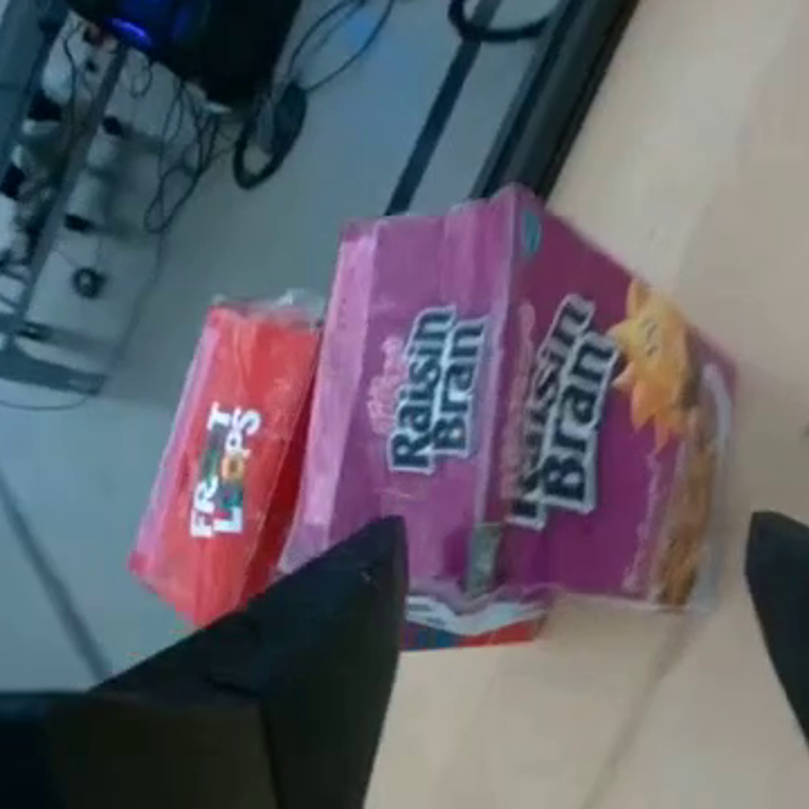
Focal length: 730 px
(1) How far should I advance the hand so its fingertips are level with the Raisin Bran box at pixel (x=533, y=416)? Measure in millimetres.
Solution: 31
